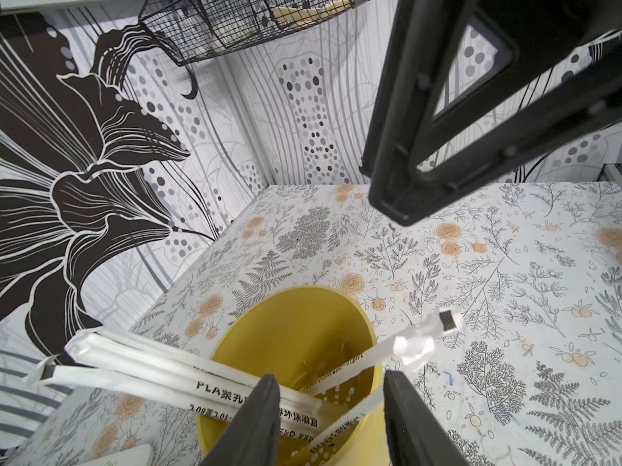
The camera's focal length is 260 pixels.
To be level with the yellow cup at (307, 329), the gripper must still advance 10.7 centimetres.
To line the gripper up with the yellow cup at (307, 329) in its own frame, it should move 1.9 centimetres left and 8.4 centimetres down.
